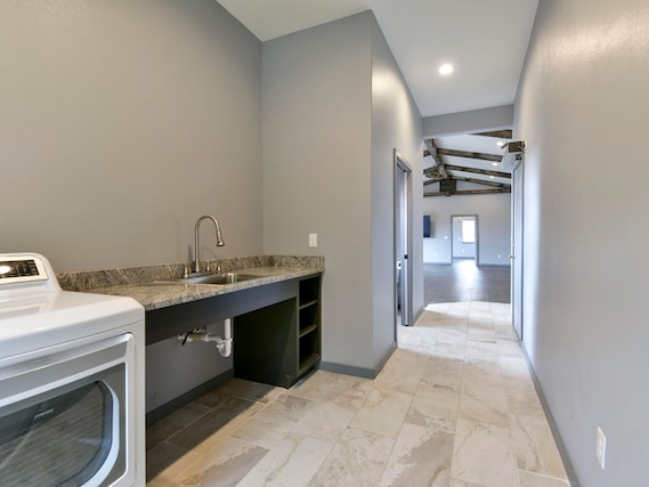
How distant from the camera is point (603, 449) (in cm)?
123

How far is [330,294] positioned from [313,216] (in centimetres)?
69

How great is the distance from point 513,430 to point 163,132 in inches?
111

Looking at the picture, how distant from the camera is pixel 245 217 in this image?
2.81 metres

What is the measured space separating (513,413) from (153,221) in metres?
2.61

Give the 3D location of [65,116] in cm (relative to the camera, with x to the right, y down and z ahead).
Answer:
(-126, -62, 158)

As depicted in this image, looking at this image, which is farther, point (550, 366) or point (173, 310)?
point (550, 366)

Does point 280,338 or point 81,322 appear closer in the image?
point 81,322

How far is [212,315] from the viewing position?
66.3 inches

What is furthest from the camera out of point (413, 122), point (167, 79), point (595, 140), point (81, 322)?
point (413, 122)

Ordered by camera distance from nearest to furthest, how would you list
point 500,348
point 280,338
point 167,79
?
1. point 167,79
2. point 280,338
3. point 500,348

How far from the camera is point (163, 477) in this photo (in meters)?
1.55

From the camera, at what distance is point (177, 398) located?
2174mm

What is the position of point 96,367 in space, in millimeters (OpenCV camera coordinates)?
(-688, 374, 980)

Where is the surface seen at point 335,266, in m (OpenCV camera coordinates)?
(0.09, 0.19, 2.79)

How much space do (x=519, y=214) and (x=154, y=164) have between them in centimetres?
359

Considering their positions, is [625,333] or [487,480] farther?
[487,480]

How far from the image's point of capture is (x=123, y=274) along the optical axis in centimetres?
183

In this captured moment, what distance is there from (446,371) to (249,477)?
1.92 meters

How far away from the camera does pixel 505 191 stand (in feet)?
39.2

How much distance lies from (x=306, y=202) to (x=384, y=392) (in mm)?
1637

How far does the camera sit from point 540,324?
8.29 ft

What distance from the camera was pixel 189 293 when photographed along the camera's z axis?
1.55 m
